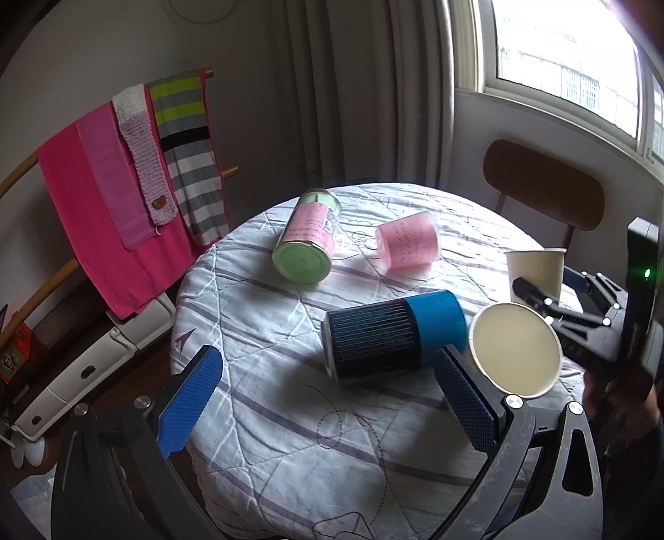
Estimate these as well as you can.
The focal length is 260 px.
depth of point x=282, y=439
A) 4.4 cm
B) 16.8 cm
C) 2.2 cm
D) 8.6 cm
B
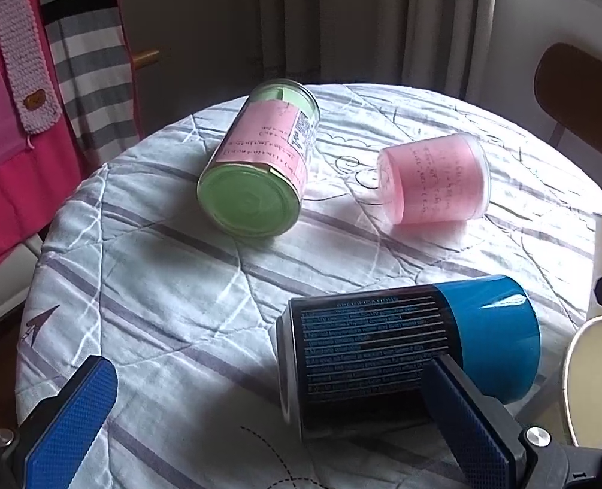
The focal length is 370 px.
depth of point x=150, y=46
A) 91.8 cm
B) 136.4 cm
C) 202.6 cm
A
